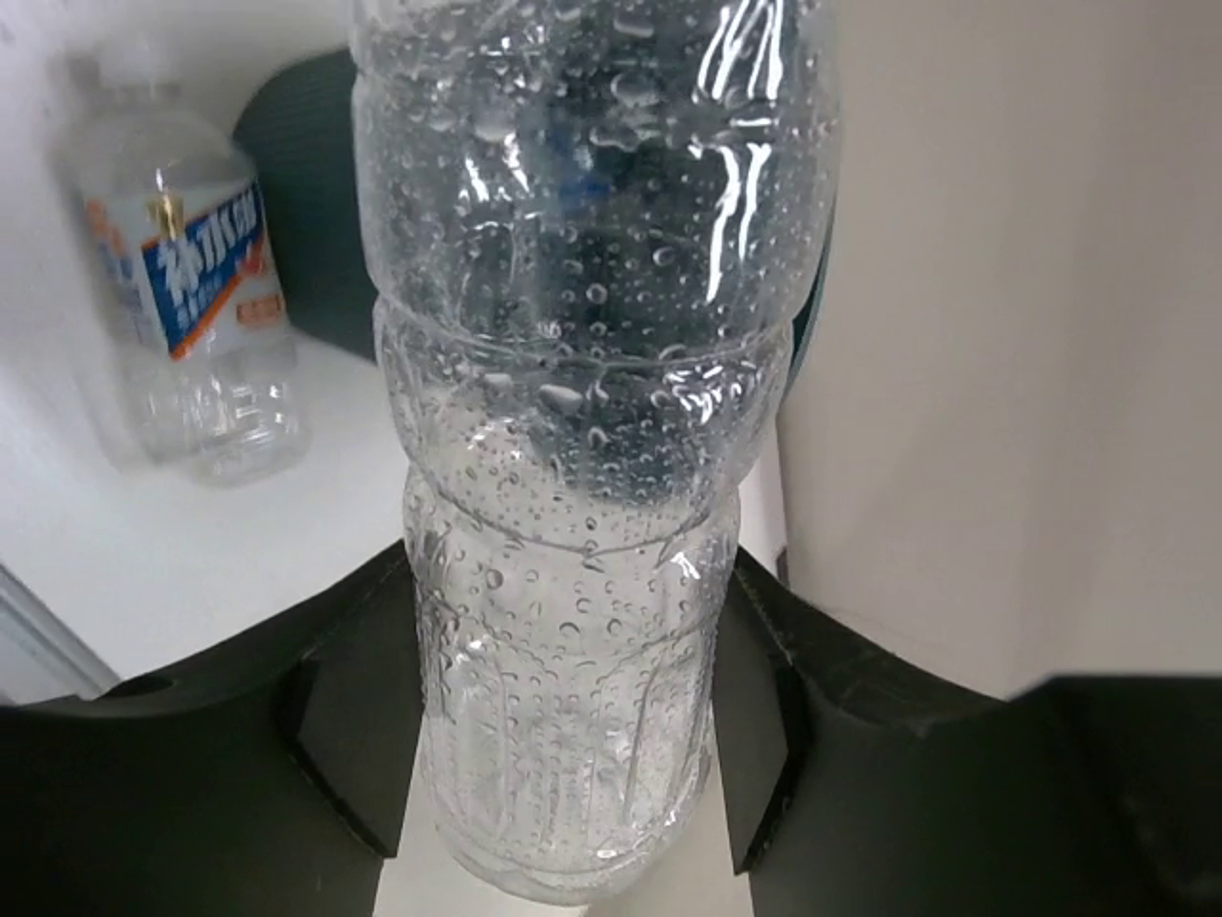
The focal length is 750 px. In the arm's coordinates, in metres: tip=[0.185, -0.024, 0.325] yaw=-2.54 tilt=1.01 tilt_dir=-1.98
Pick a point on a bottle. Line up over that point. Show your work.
Bottle: at (167, 190)
Spot straight below the gripper: (5, 325)
Error right in the image: about 0.054 m
Error up in the image: about 0.055 m
Image right, in the arm's axes = (cos(yaw), sin(yaw)) = (cos(-2.54), sin(-2.54)) = (-0.824, -0.566)
Image up, in the arm's axes = (-sin(yaw), cos(yaw)) = (0.566, -0.824)
Move = error right * image right + error up * image up = 0.054 * (-0.824, -0.566) + 0.055 * (0.566, -0.824) = (-0.013, -0.076) m
Goal = tip + move = (0.185, -0.024) + (-0.013, -0.076) = (0.172, -0.100) m
Length of the move = sqrt((-0.013)^2 + (-0.076)^2) = 0.077 m
Lined up before moving (within 0.02 m)? 0.077 >= 0.02, so no
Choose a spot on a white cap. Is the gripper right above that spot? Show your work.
White cap: at (134, 62)
Spot straight below the gripper: (5, 325)
Error right in the image: about 0.061 m
Error up in the image: about 0.103 m
Image right, in the arm's axes = (cos(yaw), sin(yaw)) = (cos(-2.54), sin(-2.54)) = (-0.824, -0.566)
Image up, in the arm's axes = (-sin(yaw), cos(yaw)) = (0.566, -0.824)
Move = error right * image right + error up * image up = 0.061 * (-0.824, -0.566) + 0.103 * (0.566, -0.824) = (0.008, -0.119) m
Goal = tip + move = (0.185, -0.024) + (0.008, -0.119) = (0.193, -0.143) m
Length of the move = sqrt(0.008^2 + (-0.119)^2) = 0.119 m
Lined up (within 0.02 m)? 0.119 >= 0.02, so no
